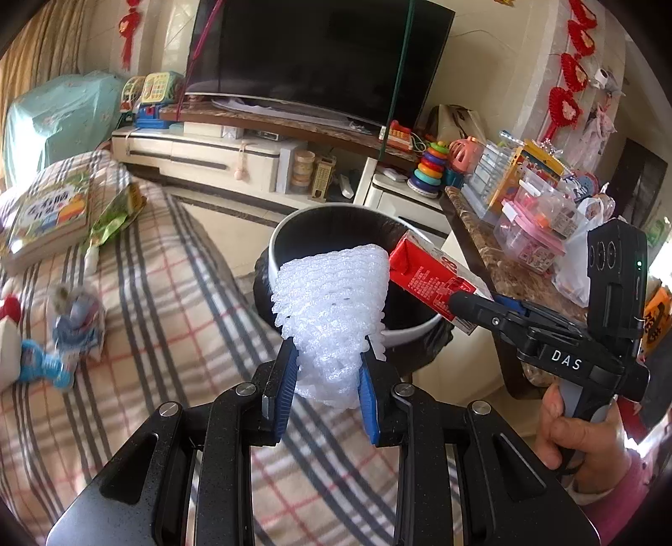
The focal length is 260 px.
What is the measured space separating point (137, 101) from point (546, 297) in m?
2.02

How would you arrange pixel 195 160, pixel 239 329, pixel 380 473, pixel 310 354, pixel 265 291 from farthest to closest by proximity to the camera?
pixel 195 160 > pixel 265 291 > pixel 239 329 > pixel 380 473 > pixel 310 354

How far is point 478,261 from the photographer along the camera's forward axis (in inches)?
19.67

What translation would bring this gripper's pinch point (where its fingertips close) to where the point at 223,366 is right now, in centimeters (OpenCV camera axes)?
(-7.4, 3.2, 4.5)

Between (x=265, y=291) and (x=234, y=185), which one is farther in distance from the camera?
(x=234, y=185)

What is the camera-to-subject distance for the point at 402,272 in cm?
17.1

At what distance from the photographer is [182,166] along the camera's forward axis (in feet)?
3.60

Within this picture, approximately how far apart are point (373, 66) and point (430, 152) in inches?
17.97

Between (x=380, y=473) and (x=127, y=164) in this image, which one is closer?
(x=380, y=473)

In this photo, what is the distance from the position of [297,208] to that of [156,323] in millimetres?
1027

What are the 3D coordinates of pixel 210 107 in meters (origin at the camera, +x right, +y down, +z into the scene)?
(-0.567, -0.845, 1.007)

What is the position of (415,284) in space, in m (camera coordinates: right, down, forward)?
(0.063, 0.005, 0.171)

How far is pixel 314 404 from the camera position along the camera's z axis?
6.76 inches

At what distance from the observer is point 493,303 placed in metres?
0.14

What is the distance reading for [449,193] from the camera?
28.27 inches

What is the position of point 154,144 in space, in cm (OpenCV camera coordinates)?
(-89.6, -70.2, 103.0)

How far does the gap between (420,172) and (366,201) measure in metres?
0.27

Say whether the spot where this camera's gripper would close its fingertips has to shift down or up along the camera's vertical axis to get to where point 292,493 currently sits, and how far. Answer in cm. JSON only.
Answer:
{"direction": "down", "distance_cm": 10.5}

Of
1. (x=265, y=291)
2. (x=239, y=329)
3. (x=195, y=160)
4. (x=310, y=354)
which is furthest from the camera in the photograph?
(x=195, y=160)

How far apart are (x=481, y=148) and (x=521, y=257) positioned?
0.39 metres

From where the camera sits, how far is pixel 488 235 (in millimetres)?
543

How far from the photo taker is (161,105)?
977mm

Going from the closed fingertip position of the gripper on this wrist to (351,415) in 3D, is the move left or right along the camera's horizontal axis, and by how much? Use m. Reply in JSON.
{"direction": "right", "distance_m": 0.021}

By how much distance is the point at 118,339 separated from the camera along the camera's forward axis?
0.16 m

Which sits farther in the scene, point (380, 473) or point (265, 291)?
point (265, 291)

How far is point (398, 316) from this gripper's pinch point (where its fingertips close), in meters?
0.23

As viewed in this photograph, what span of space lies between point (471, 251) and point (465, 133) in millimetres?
818
